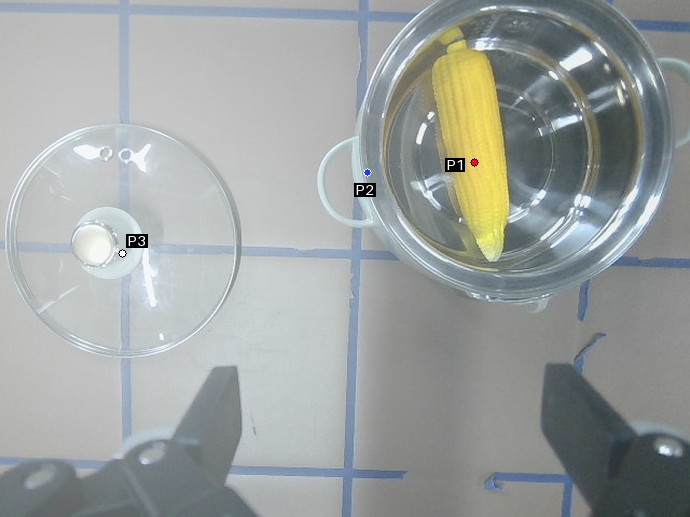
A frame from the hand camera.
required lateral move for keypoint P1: right
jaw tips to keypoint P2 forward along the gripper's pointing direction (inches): 9.4
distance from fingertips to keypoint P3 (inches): 15.4
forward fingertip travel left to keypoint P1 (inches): 11.0
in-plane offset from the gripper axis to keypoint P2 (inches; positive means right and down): [-0.3, -2.1]
